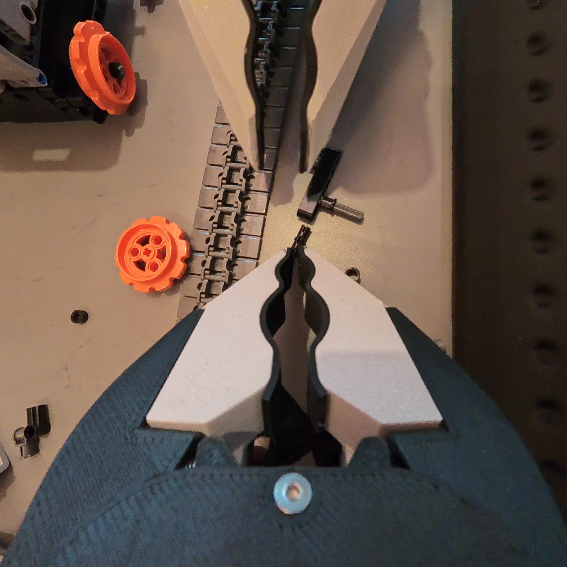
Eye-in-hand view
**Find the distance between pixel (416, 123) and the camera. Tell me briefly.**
Maybe 15.2 centimeters.

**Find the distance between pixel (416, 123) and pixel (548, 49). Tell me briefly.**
5.6 centimeters or so.

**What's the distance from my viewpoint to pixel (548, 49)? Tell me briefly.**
Depth: 12.4 centimeters.

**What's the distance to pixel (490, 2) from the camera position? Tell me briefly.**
That's 13.3 centimeters.

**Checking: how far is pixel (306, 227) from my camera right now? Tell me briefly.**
Pixel (306, 227) sits about 15.5 centimeters away.

